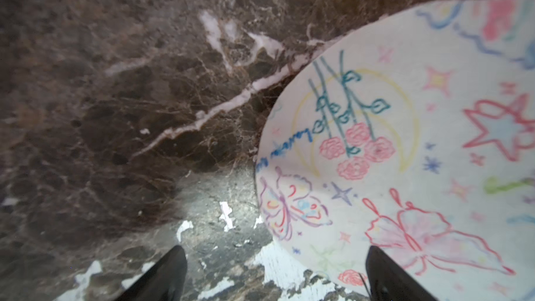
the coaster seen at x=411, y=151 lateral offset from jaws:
6.2 centimeters right
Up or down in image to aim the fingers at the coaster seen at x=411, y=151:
up
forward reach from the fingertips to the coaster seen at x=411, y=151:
1.8 centimeters
